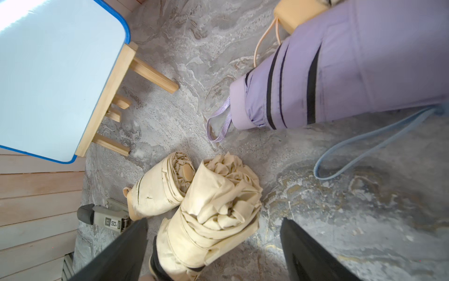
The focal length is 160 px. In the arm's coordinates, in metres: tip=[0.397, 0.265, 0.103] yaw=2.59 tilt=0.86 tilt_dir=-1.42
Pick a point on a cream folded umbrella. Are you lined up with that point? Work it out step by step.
Cream folded umbrella: pixel (219, 189)
Going straight down, the gripper lands at: (243, 214)
Gap right in the picture: about -0.019 m
Gap up in the picture: about 0.016 m
Picture right, in the arm's axes = (cos(yaw), sin(yaw)) = (cos(2.59), sin(2.59)) = (-0.852, 0.524)
Picture up, in the arm's axes = (-sin(yaw), cos(yaw)) = (-0.524, -0.852)
Move = gap right * picture right + gap up * picture up = -0.019 * (-0.852, 0.524) + 0.016 * (-0.524, -0.852) = (0.008, -0.024) m
Goal = tip + move = (0.397, 0.265) + (0.008, -0.024) = (0.405, 0.241) m
Length of the move = sqrt(0.008^2 + (-0.024)^2) = 0.025 m
Lined up (within 0.02 m)? 0.025 >= 0.02, so no
